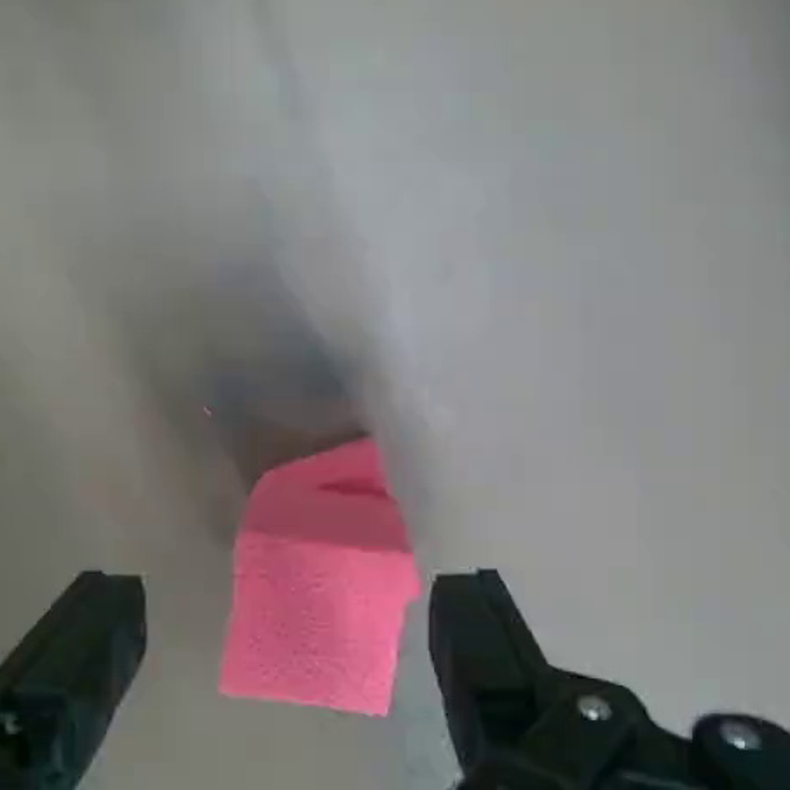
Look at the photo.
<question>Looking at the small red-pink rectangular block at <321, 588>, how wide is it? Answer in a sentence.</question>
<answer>The small red-pink rectangular block at <321, 588> measures 6.3 centimetres across.</answer>
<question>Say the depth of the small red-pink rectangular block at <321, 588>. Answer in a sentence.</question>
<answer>In camera coordinates, the small red-pink rectangular block at <321, 588> has a depth of 22.9 centimetres.</answer>
